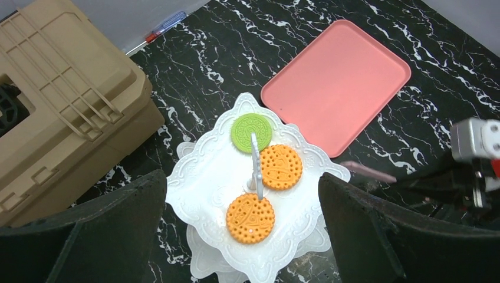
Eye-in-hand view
Input: What does the yellow dotted biscuit at <250, 211> measure across?
Output: 4.7 cm
Input: the depth at the pink tray?
Output: 57.2 cm
Input: So how far away from us is the yellow dotted biscuit at <250, 211> in this picture?
Output: 24.9 cm
